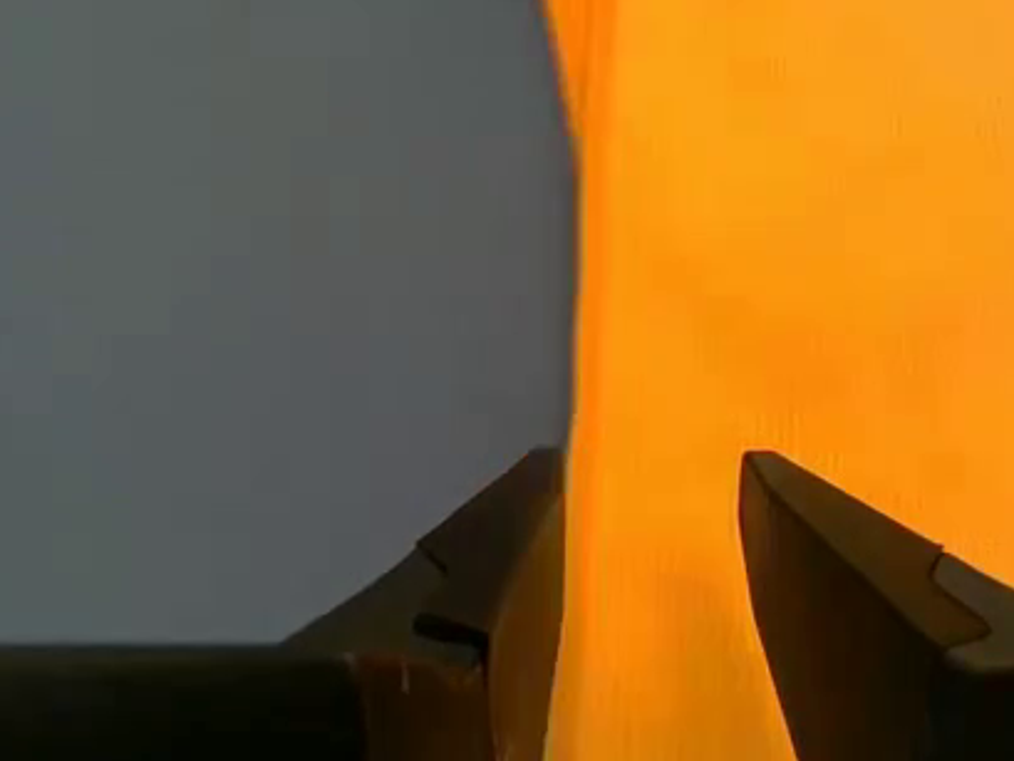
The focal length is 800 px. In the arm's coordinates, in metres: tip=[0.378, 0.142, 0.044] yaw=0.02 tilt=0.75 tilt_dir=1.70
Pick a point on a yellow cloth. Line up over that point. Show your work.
Yellow cloth: at (973, 159)
Where the gripper would land: (647, 526)
Gap right in the picture ≈ 0.068 m
Gap up in the picture ≈ 0.073 m
Picture right, in the arm's axes = (cos(yaw), sin(yaw)) = (cos(0.02), sin(0.02)) = (1.000, 0.020)
Picture up, in the arm's axes = (-sin(yaw), cos(yaw)) = (-0.020, 1.000)
Move = gap right × picture right + gap up × picture up = 0.068 × (1.000, 0.020) + 0.073 × (-0.020, 1.000) = (0.067, 0.074) m
Target = tip + move = (0.378, 0.142) + (0.067, 0.074) = (0.445, 0.216) m
Distance to move = √(0.067² + 0.074²) = 0.100 m
Lined up before the move (within 0.02 m)? 0.100 ≥ 0.02, so no
